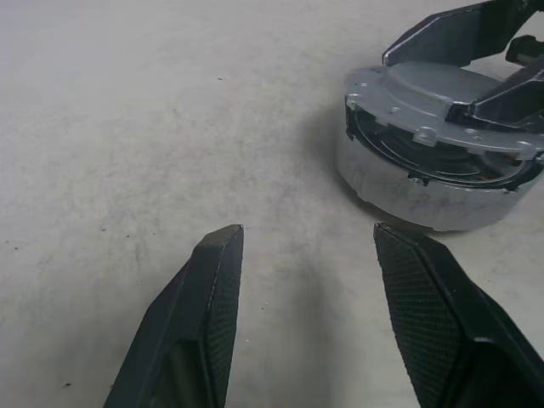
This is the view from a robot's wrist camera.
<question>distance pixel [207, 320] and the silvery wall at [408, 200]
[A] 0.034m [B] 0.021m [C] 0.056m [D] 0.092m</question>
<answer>[D]</answer>
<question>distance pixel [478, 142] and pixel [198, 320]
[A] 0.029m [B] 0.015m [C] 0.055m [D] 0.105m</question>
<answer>[D]</answer>
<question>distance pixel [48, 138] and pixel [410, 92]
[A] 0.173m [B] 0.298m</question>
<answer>[A]</answer>
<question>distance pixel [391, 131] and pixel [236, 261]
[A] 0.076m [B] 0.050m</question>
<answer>[A]</answer>
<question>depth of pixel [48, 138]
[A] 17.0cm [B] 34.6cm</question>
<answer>[A]</answer>
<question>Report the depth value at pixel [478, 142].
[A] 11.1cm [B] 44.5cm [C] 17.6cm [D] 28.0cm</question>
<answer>[A]</answer>
